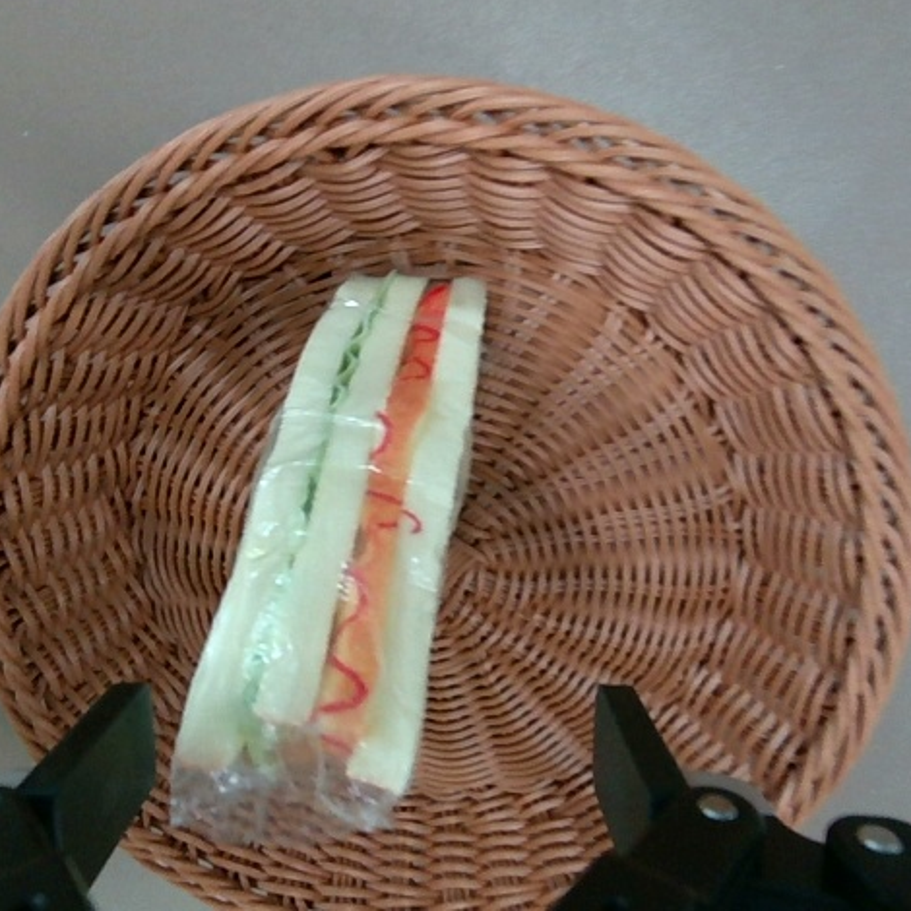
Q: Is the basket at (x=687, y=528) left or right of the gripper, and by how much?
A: Right 9.9 cm.
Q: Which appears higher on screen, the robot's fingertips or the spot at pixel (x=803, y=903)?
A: The robot's fingertips.
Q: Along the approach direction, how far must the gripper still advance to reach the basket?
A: Approximately 9.6 cm.
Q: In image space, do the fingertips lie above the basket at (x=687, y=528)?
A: No.
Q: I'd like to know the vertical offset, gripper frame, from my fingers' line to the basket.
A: Up 1.2 cm.
